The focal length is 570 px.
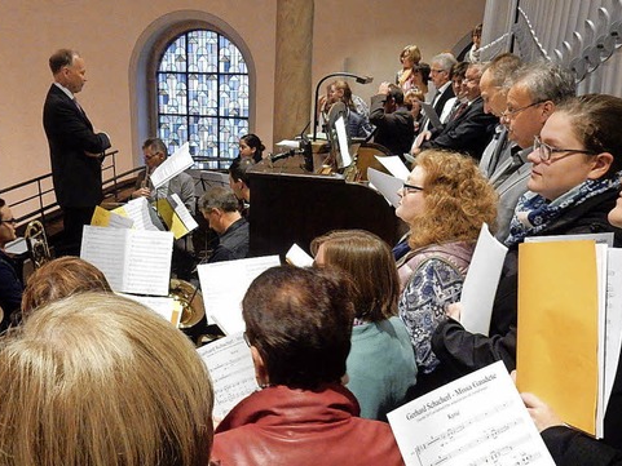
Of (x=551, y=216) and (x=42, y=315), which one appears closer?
(x=42, y=315)

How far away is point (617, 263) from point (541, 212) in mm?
712

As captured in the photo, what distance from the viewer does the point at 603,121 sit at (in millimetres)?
1645

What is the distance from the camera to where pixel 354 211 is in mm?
3233

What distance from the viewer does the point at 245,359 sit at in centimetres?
140

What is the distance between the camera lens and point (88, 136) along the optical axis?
3.87 metres

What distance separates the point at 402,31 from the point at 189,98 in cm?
380

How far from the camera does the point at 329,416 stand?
1056mm

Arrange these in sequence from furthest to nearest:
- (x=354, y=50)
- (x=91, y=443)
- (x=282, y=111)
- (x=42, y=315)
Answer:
(x=354, y=50), (x=282, y=111), (x=42, y=315), (x=91, y=443)

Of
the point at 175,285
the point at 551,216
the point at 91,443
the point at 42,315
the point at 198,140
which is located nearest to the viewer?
the point at 91,443

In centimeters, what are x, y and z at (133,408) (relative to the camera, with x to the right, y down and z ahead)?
(-20, 20, 62)

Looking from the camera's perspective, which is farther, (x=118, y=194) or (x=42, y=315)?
(x=118, y=194)

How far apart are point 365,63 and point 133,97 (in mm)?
3729

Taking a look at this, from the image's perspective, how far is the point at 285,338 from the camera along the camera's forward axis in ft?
3.67

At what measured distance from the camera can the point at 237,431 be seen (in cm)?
103

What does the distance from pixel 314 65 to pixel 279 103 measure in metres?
2.23

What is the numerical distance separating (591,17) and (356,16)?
18.9 ft

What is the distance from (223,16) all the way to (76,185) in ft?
17.8

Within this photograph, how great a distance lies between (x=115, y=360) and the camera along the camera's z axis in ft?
2.09

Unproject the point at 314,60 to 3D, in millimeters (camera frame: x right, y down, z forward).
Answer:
(51, -2550, 8346)

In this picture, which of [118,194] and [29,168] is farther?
[29,168]

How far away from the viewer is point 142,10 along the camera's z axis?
8.61 m

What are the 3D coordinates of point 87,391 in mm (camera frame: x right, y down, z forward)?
(-248, 177, 611)
